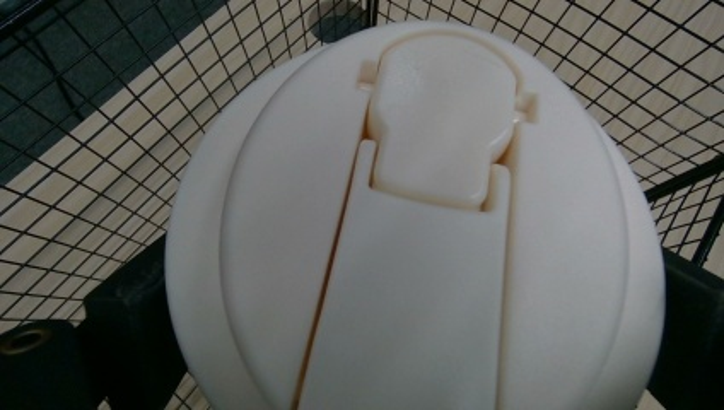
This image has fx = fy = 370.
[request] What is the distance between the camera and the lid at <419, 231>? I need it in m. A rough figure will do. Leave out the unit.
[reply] 0.06
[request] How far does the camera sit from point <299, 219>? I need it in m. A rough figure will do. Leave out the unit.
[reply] 0.06
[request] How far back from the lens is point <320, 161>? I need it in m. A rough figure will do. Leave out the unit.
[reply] 0.07
